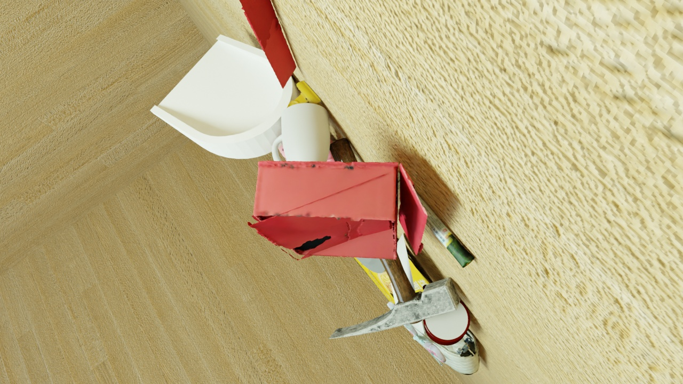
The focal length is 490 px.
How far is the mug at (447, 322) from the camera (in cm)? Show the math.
Edge pixels: (426, 334), (469, 310)
Actual size parallel to the image plane ≈ 8.0 cm
Size in the image = √((469 - 426)² + (334 - 310)²) = 49 px
Depth = focal length × actual size / size in the image = 490 × 8.0 / 49 = 80.0 cm
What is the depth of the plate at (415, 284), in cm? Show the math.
Edge pixels: (401, 234), (421, 335)
Actual size parallel to the image plane ≈ 17.7 cm
Size in the image = √((421 - 401)² + (335 - 234)²) = 103 px
Depth = focal length × actual size / size in the image = 490 × 17.7 / 103 = 84.2 cm
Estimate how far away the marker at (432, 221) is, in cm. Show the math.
Edge pixels: (398, 166), (472, 260)
Actual size parallel to the image plane ≈ 13.3 cm
Size in the image = √((472 - 398)² + (260 - 166)²) = 120 px
Depth = focal length × actual size / size in the image = 490 × 13.3 / 120 = 54.3 cm
